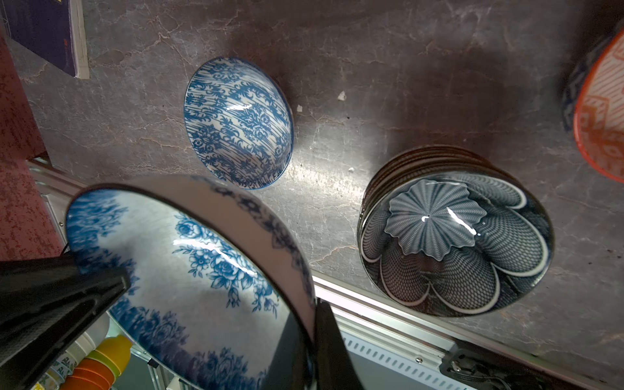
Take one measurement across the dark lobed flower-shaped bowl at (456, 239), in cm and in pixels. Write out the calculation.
Physical size ≈ 11.5 cm
Edges: (406, 305), (496, 168)
Size in the image = √((496 − 406)² + (305 − 168)²) = 164 px
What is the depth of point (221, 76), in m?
0.22
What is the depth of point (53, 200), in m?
0.46
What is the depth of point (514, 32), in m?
0.17
